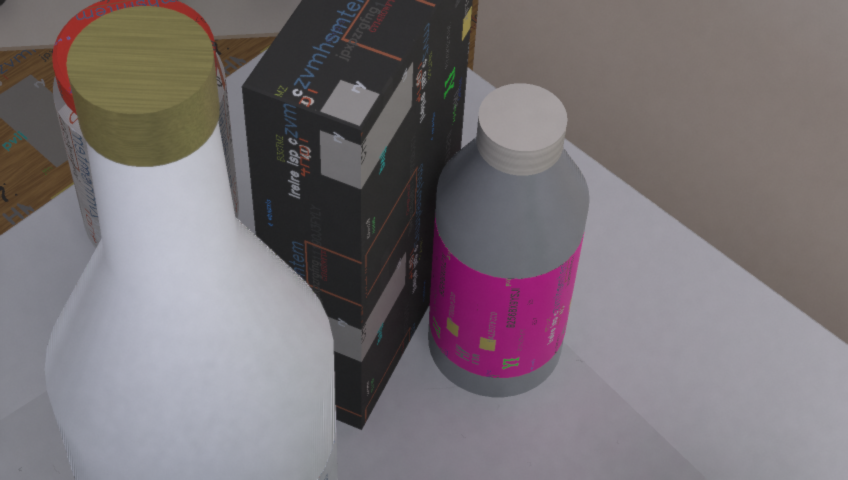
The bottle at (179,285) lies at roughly 36.4 centimeters from the camera.
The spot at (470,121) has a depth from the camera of 71.1 centimeters.
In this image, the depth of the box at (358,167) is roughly 48.3 centimeters.
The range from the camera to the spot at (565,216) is 54.9 centimeters.
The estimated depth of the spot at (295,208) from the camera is 51.5 centimeters.
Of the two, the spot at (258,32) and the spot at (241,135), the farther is the spot at (258,32).
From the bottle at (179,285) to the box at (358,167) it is 12.9 centimeters.
